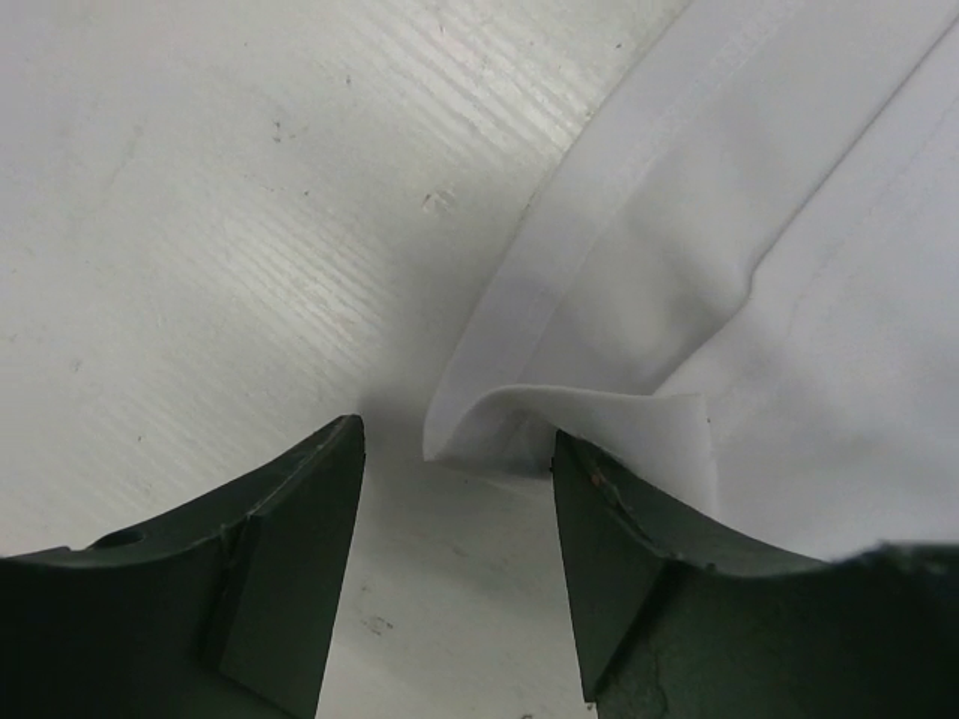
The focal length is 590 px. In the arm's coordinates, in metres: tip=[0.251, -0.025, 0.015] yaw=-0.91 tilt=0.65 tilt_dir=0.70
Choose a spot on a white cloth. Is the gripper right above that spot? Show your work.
White cloth: pixel (721, 300)
Spot straight below the gripper: (457, 430)
Offset right in the image ≈ 0.063 m
Offset up in the image ≈ 0.034 m
Image right, in the arm's axes = (cos(yaw), sin(yaw)) = (cos(-0.91), sin(-0.91)) = (0.614, -0.790)
Image up, in the arm's axes = (-sin(yaw), cos(yaw)) = (0.790, 0.614)
Move = offset right × image right + offset up × image up = 0.063 × (0.614, -0.790) + 0.034 × (0.790, 0.614) = (0.066, -0.029) m
Target = tip + move = (0.251, -0.025) + (0.066, -0.029) = (0.317, -0.054) m
Length of the move = √(0.066² + (-0.029)²) = 0.072 m
Lined up (within 0.02 m)? 0.072 ≥ 0.02, so no
